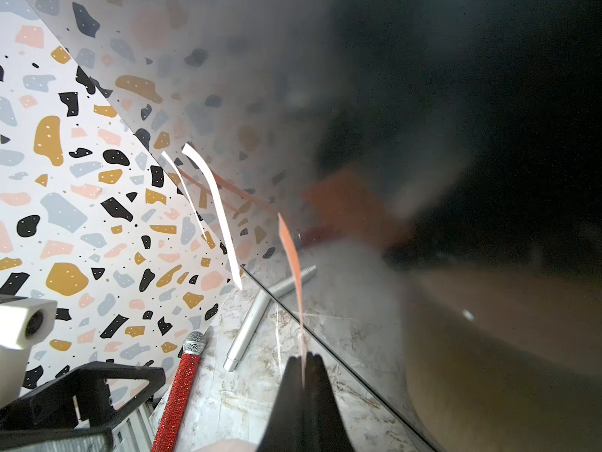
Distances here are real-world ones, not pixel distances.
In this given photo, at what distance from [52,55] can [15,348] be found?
1.491 ft

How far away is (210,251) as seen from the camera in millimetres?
683

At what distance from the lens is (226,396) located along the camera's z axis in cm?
53.4

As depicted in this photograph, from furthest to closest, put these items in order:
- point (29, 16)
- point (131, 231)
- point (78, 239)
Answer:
point (131, 231)
point (78, 239)
point (29, 16)

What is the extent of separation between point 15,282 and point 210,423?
428 mm

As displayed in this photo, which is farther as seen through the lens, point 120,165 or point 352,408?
point 120,165

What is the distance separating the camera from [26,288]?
1.513ft

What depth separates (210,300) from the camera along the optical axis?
2.344 feet

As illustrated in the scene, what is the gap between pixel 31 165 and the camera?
0.430 m

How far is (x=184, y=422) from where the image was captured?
552 mm

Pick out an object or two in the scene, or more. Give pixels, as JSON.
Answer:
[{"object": "sticky note", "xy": [294, 266]}]

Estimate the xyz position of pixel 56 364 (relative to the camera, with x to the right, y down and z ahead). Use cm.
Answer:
(-48.5, 25.6, 51.2)

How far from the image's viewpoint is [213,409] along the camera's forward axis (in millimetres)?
534

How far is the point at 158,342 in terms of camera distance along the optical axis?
0.643m

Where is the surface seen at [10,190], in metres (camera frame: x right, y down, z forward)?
(-0.474, -0.054, 0.421)

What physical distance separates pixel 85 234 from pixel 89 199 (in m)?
0.064

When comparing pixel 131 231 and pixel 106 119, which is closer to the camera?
pixel 106 119

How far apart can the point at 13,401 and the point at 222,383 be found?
1.362 feet
